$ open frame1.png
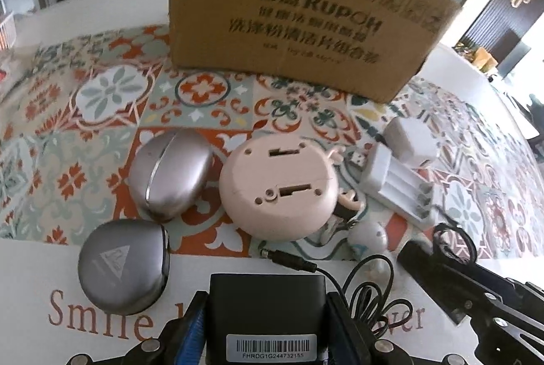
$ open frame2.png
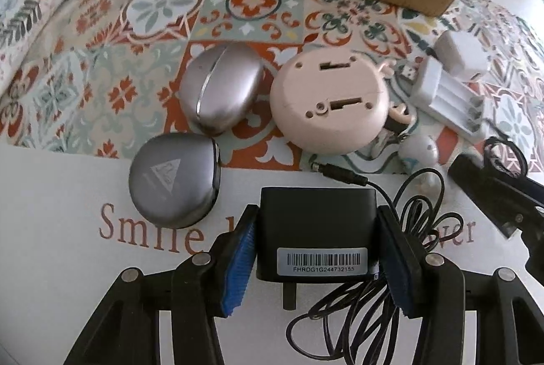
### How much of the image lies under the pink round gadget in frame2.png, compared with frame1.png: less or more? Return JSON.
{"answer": "more"}

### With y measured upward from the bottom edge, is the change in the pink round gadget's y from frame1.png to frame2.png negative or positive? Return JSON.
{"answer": "positive"}

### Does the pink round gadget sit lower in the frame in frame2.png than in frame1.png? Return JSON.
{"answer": "no"}

